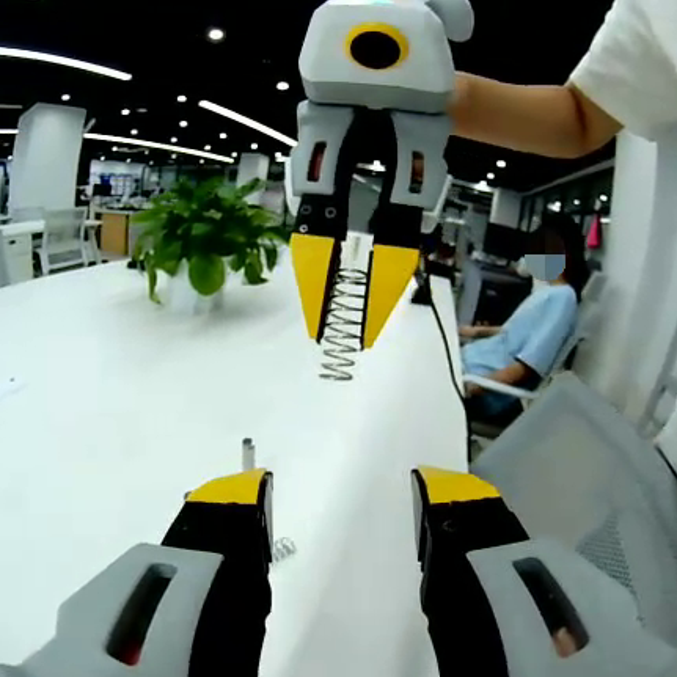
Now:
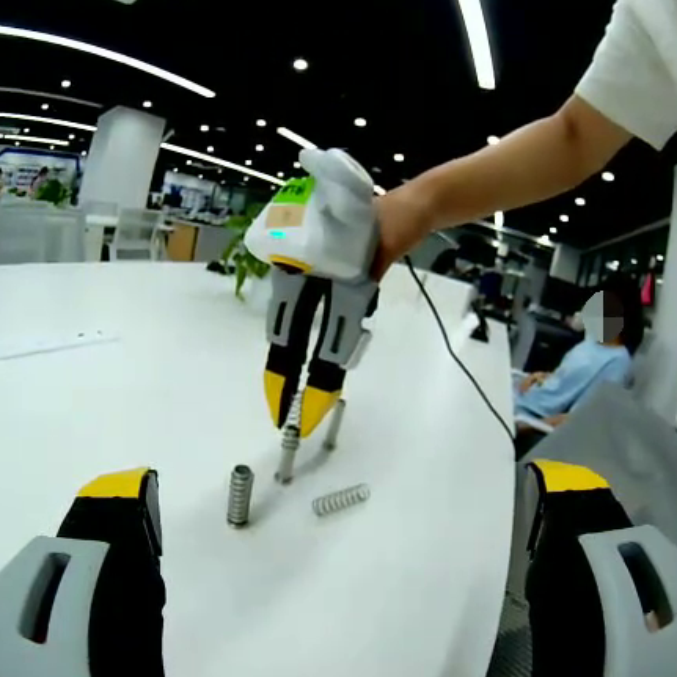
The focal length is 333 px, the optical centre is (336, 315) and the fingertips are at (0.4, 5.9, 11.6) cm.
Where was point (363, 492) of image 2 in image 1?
[288, 543]
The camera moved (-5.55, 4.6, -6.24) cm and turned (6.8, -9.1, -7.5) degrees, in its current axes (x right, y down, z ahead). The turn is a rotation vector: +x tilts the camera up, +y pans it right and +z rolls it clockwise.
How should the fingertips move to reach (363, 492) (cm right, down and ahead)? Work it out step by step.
Same point in image 1: (288, 543)
Lens distortion: too large to triangulate
Depth by eye ≈ 27.2 cm
Right of the camera ≈ 2.5 cm
Down from the camera ≈ 16.1 cm
From the fingertips = (right, down, depth) - fingertips = (2.5, 16.1, 27.2) - (0.4, 5.9, 11.6) = (2.1, 10.2, 15.6) cm
Between the fingers? no
